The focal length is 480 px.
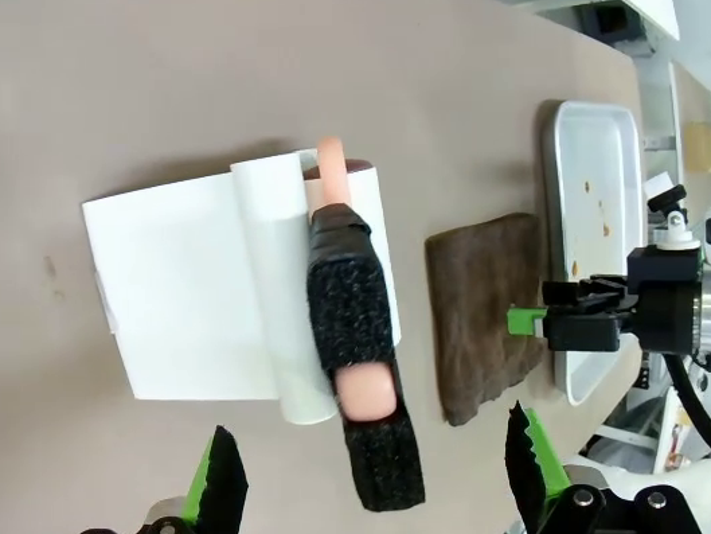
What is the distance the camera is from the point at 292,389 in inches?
7.39

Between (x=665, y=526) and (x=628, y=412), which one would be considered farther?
(x=628, y=412)

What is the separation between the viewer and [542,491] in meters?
0.099

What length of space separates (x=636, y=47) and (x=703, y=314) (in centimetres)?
360.7

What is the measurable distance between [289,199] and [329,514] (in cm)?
25.3

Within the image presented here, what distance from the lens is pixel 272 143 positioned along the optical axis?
0.894 ft

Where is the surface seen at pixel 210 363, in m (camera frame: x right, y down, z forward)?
(-0.066, 0.043, 0.210)

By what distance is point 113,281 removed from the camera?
210mm

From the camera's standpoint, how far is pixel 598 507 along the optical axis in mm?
85

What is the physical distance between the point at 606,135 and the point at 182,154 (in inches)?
23.79

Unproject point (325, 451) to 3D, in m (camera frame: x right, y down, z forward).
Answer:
(-0.020, 0.126, 0.315)

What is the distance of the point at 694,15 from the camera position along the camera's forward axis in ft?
7.960

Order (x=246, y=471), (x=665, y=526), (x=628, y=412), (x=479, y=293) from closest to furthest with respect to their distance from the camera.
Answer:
(x=665, y=526) → (x=246, y=471) → (x=479, y=293) → (x=628, y=412)

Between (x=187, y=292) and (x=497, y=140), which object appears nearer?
(x=187, y=292)

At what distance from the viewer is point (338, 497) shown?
0.326 metres

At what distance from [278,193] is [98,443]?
0.529ft

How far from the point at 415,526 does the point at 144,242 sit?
0.345m

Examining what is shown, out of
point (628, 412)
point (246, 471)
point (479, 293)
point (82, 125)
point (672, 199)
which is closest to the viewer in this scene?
point (82, 125)

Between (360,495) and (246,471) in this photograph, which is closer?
(360,495)

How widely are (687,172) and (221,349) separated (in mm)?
1983

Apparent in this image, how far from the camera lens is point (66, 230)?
200 mm

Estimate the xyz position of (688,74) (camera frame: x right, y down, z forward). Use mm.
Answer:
(1483, -897, 1705)

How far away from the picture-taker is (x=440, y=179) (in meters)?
0.374
